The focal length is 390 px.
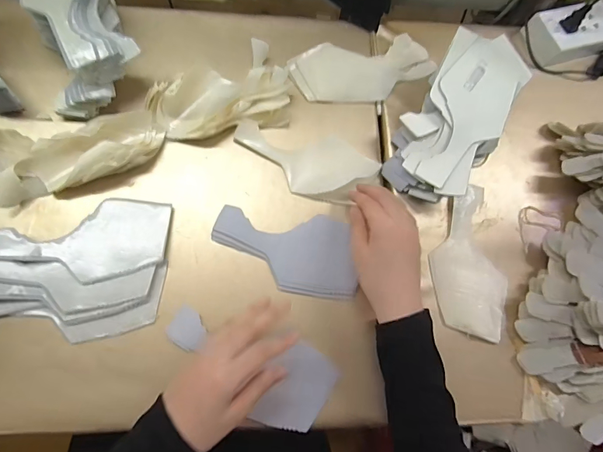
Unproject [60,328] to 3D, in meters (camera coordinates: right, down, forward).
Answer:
(-0.252, 0.107, 0.412)

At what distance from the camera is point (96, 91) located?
0.443 metres

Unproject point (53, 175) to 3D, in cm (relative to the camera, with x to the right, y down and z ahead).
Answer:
(-28.4, -5.8, 43.9)

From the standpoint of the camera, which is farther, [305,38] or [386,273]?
[305,38]

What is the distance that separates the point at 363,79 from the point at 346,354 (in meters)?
0.348

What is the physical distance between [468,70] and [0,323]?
0.596 meters

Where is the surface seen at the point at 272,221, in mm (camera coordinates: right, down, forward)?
(-35, -6, 473)

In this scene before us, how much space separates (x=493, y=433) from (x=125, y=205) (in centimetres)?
71.6

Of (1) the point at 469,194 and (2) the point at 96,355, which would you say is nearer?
(2) the point at 96,355

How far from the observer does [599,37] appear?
56.2 cm

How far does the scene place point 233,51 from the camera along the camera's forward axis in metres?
0.525

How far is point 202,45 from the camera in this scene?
0.514 m

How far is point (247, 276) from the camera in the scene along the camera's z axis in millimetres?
450

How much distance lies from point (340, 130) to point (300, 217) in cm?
13.2

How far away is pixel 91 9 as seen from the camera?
432 mm

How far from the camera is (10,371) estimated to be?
0.401 meters

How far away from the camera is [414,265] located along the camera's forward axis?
0.415 m

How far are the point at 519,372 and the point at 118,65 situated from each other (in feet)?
1.861

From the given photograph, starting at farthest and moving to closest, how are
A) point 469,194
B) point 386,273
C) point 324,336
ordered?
1. point 469,194
2. point 324,336
3. point 386,273

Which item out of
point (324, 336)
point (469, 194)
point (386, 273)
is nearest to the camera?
point (386, 273)

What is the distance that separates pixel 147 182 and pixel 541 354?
0.488 m

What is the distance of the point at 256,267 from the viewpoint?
45.5 cm

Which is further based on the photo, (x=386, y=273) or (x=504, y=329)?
(x=504, y=329)
